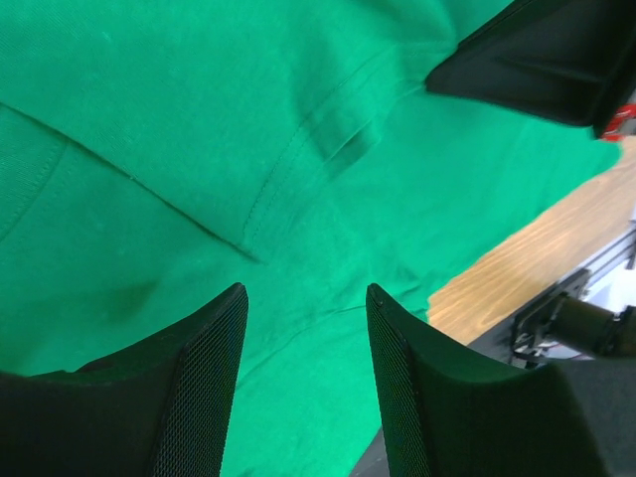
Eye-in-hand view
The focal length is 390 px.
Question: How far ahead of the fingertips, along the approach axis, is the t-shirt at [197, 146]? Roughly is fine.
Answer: 2 inches

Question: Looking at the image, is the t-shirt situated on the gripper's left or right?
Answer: left

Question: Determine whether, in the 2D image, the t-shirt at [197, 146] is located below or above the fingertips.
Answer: above

